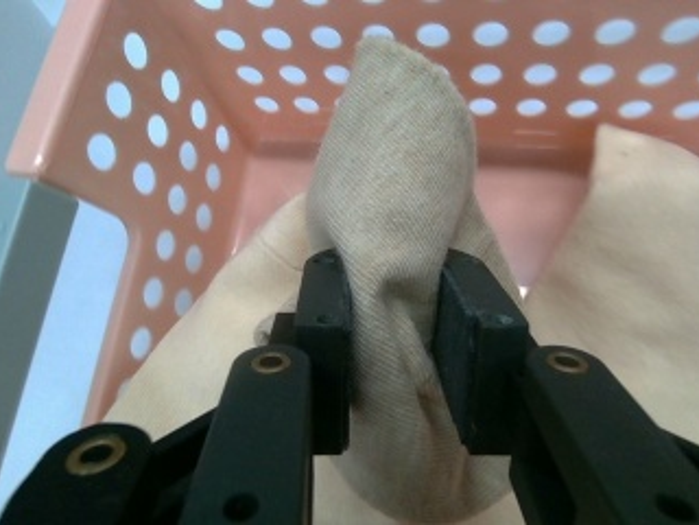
Can you see whether the surface at [470, 294] or the surface at [42, 40] is farther from the camera? Answer: The surface at [42, 40]
How long would a straight line from the surface at [199, 440] to the surface at [263, 136] be, in centimeters? No need to be exact. Answer: Approximately 14 centimetres
camera to the surface at [263, 136] distance pls
Measure in centimeters. No need to be exact. Answer: Approximately 19 centimetres
Tell me how far into the scene the surface at [354, 383] sits, measured from the camera. Measure in centimeters. No need to be exact. Answer: Approximately 9 centimetres
